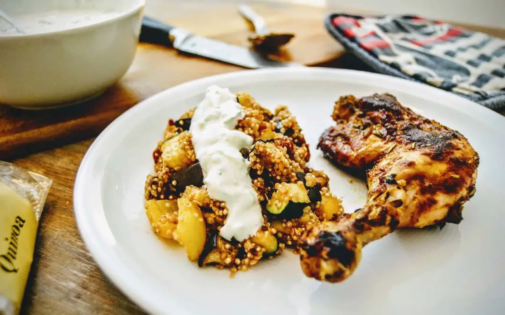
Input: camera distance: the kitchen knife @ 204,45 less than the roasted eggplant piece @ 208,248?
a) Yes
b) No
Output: b) No
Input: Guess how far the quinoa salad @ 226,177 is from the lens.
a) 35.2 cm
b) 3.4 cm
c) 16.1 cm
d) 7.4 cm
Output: a) 35.2 cm
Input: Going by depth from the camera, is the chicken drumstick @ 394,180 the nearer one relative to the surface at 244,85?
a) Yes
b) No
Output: a) Yes
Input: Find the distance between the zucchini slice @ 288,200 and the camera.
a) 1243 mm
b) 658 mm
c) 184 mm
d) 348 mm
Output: d) 348 mm
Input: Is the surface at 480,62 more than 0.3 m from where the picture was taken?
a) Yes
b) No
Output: a) Yes
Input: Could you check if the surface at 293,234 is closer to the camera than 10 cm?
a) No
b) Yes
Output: a) No
